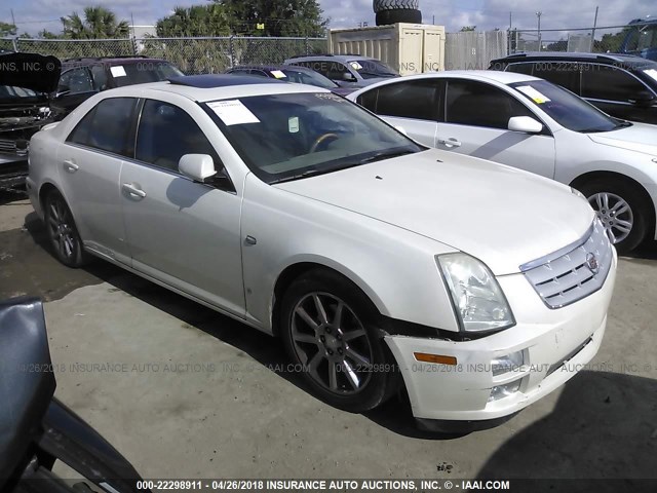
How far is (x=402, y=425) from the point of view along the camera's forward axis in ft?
9.41

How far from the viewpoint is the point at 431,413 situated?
8.33 feet

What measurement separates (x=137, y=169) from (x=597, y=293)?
2.90m

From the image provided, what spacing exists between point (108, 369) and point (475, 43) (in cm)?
2100

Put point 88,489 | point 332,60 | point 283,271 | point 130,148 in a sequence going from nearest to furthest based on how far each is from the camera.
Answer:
point 88,489, point 283,271, point 130,148, point 332,60

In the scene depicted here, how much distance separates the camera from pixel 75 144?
4.50 m

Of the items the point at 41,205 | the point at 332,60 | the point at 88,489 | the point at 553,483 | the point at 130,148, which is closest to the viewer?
the point at 88,489

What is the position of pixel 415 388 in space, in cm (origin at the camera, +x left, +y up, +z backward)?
(-39, -64, -253)

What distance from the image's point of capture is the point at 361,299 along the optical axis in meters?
2.62

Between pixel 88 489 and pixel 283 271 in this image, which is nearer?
pixel 88 489

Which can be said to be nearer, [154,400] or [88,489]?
[88,489]

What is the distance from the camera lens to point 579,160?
16.6ft

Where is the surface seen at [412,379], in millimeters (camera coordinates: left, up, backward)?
(-373, -593, -2525)

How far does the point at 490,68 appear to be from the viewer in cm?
821

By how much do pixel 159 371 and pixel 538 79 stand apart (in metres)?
4.75

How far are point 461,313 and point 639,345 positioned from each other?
5.92ft

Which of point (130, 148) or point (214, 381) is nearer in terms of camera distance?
point (214, 381)

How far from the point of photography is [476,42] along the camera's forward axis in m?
21.4

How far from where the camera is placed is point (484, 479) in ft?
8.23

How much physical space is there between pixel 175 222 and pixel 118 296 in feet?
4.24

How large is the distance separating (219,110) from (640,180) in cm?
357

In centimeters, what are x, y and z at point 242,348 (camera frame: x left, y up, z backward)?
(55, -66, -364)

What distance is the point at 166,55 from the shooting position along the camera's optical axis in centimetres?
1970
